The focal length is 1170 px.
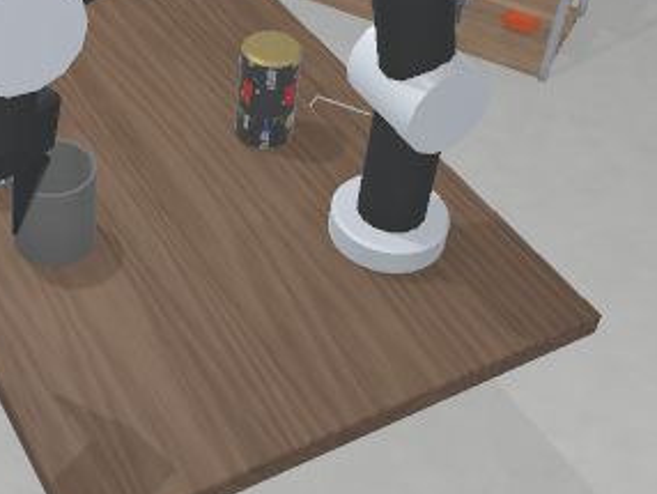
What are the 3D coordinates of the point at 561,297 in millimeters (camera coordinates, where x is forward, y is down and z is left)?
(1202, 49, -232)

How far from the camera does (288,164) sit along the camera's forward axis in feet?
4.258

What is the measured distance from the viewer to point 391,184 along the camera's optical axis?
1145 millimetres

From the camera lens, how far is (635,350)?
6.790 feet

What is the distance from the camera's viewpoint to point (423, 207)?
1.183 m

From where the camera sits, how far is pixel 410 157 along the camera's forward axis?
1.118 meters

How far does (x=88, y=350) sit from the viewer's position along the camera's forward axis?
3.527ft

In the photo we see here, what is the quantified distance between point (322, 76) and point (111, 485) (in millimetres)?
627

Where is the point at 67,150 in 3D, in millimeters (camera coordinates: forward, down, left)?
(1143, -95, 259)

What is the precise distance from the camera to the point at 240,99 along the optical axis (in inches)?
50.33

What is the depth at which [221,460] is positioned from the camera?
1.010m

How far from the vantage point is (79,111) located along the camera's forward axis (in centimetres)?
132.0

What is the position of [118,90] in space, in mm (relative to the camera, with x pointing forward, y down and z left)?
(1356, -184, 247)
